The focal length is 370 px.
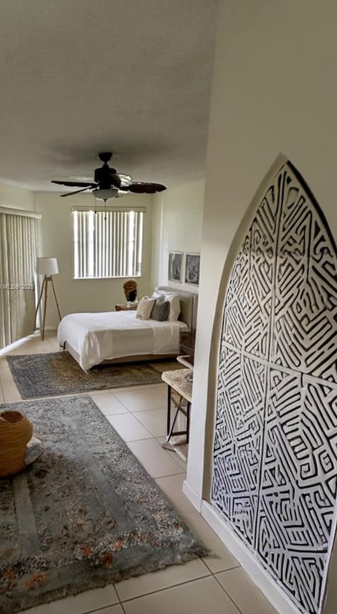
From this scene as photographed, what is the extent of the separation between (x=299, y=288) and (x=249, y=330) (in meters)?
0.38

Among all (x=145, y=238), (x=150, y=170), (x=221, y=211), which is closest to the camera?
(x=221, y=211)

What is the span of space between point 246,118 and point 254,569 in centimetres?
212

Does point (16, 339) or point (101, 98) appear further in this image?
point (16, 339)

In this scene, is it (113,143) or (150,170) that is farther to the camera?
(150,170)

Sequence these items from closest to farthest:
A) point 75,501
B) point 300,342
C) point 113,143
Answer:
point 300,342, point 75,501, point 113,143

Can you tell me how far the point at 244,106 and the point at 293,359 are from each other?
114 centimetres

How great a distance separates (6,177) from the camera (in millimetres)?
5065

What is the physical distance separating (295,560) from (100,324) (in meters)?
3.61

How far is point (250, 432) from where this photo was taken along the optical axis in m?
1.82

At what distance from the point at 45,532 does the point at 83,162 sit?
143 inches

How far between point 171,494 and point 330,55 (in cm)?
247

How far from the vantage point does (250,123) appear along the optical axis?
1.63 meters

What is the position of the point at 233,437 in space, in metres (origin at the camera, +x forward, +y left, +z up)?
(1.96, -0.33, -0.66)

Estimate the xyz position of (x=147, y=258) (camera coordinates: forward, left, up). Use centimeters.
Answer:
(711, 40, 93)

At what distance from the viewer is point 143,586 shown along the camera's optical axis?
1.84 metres

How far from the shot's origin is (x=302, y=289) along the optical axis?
1477 millimetres

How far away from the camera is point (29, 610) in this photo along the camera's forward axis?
1695 millimetres

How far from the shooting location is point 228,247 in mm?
1855

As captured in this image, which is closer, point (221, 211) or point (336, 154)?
point (336, 154)

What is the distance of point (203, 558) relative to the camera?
2.01 m

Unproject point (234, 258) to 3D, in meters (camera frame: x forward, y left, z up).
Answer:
(1.85, -0.33, 0.24)

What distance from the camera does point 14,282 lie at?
18.7 ft
